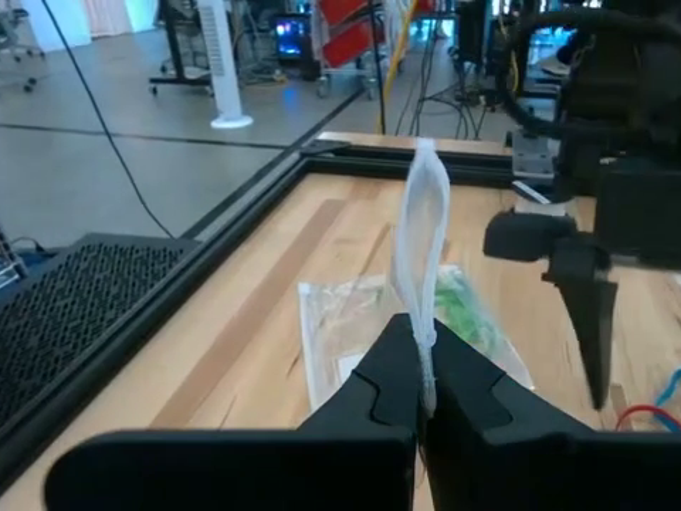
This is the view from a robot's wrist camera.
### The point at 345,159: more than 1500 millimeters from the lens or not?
no

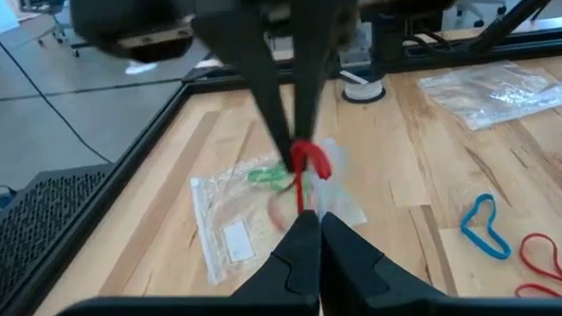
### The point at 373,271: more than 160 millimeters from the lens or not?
no

